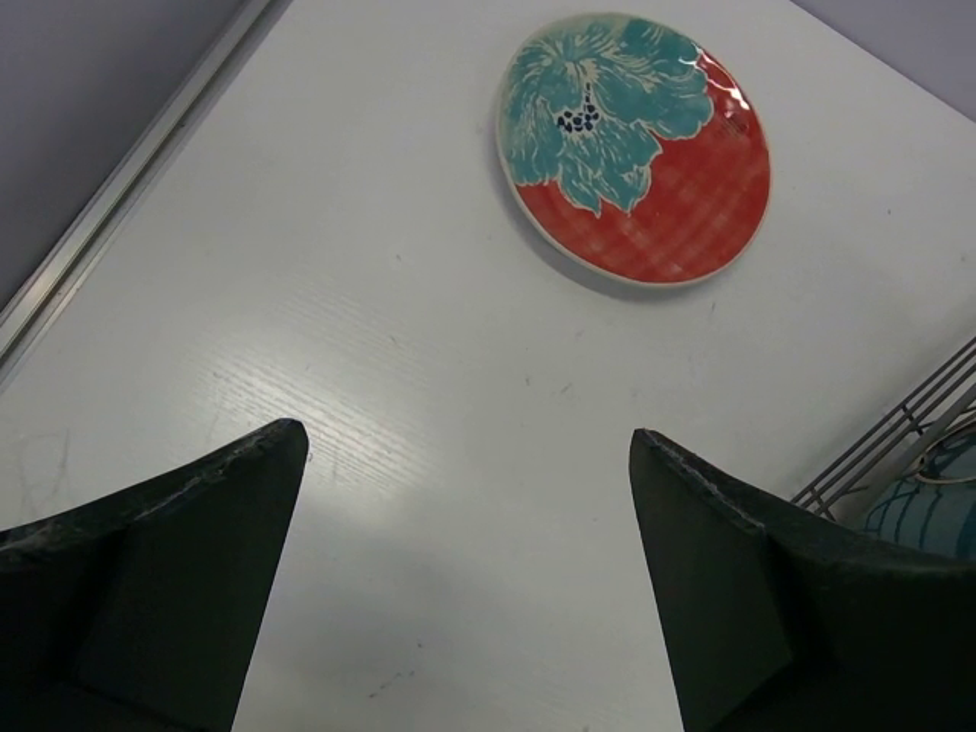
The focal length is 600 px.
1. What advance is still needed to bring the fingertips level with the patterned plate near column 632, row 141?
It's 0.330 m.
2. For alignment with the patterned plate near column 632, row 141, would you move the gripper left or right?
Right, judging by the image.
